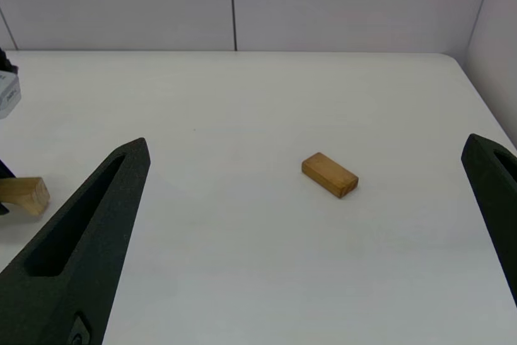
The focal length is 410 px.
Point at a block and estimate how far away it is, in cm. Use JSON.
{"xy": [326, 172], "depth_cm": 43.8}
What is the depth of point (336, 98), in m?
0.584
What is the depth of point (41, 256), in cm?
8.1
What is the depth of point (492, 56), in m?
0.600
